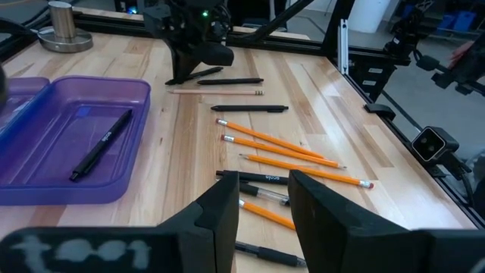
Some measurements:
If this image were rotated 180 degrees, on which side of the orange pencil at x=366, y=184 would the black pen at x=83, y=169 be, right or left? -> right
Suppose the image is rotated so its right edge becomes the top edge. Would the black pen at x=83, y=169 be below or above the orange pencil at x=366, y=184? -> below
